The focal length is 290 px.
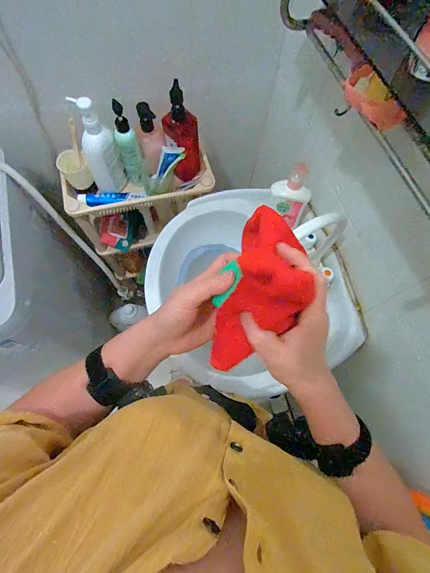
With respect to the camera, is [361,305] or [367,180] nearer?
[367,180]

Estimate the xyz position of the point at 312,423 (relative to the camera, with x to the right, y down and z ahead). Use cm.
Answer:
(10.3, 14.4, 30.5)

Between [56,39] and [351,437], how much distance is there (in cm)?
94.7

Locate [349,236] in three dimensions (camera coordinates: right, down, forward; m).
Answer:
(0.301, -0.113, 0.647)

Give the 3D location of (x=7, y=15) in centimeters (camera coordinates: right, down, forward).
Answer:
(-42.1, -55.0, 58.6)

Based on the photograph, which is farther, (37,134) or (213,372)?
(37,134)

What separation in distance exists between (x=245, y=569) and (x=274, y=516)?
5.9 centimetres

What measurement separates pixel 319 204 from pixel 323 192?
0.03 m

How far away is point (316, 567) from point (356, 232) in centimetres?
58.0

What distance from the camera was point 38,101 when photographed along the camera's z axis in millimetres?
735

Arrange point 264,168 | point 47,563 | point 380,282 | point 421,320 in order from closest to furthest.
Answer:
point 47,563 < point 421,320 < point 380,282 < point 264,168

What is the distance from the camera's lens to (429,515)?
517mm

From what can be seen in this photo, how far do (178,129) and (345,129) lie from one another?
375 mm

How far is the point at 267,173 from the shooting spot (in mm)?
1037

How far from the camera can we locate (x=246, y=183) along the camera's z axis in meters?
1.06

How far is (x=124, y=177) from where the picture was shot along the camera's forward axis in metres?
0.80

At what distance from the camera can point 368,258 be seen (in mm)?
608

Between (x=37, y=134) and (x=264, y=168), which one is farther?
(x=264, y=168)

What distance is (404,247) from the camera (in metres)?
0.52

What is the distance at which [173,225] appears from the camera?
29.74 inches

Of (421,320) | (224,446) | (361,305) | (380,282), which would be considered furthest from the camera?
(361,305)

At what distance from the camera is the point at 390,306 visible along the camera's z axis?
56.9cm

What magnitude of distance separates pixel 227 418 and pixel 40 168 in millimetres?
902
